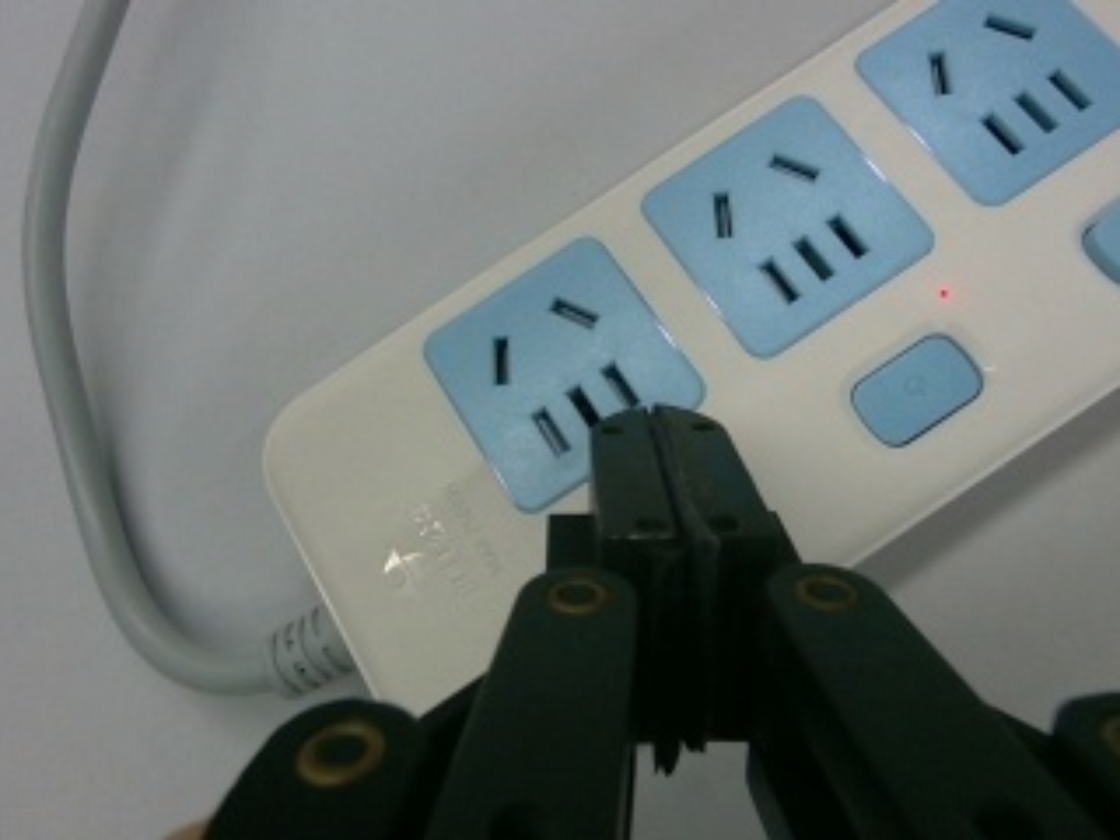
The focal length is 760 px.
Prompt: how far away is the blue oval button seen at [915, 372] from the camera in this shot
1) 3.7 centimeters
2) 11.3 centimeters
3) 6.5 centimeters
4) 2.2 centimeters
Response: 2

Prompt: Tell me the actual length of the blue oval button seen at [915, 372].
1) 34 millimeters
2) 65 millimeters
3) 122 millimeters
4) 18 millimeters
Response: 4

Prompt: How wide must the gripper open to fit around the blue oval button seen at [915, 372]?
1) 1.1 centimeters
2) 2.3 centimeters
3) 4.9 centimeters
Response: 1

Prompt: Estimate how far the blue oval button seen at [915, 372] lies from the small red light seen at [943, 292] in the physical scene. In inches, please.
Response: 0.5 inches

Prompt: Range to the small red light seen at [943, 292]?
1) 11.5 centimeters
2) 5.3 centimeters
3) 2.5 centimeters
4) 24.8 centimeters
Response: 1

